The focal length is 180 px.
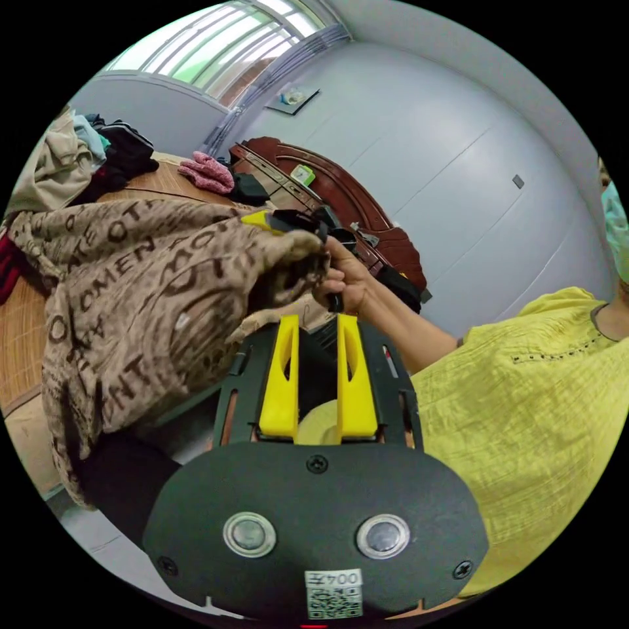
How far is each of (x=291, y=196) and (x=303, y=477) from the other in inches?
71.57

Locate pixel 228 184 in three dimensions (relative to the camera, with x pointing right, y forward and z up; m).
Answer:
(-0.628, 1.002, 0.965)

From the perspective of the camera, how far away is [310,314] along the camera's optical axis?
3.089 feet

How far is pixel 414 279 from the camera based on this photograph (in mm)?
1386

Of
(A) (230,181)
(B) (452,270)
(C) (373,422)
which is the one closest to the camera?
(C) (373,422)

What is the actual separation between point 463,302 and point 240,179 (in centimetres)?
209.8

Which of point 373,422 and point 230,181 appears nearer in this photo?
point 373,422

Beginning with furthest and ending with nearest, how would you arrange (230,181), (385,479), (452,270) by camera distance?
(452,270)
(230,181)
(385,479)

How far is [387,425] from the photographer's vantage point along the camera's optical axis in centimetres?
6.4

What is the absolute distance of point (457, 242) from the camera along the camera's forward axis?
3.941 ft

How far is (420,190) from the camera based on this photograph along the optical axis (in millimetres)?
1204

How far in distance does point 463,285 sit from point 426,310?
41.1cm

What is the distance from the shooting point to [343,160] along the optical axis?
1.392m

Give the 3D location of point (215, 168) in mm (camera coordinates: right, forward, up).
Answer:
(-659, 836, 985)

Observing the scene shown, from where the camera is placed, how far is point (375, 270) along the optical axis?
1.351 m

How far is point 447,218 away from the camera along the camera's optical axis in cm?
117.8

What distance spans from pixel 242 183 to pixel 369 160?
3.840ft

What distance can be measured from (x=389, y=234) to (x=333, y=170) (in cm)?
83.7

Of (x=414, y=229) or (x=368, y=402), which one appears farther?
(x=414, y=229)

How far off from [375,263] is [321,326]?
699 mm

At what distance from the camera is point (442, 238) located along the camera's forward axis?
1.251 meters

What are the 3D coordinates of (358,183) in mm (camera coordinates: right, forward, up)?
(365, 1364, 1240)

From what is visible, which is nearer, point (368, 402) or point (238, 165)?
point (368, 402)
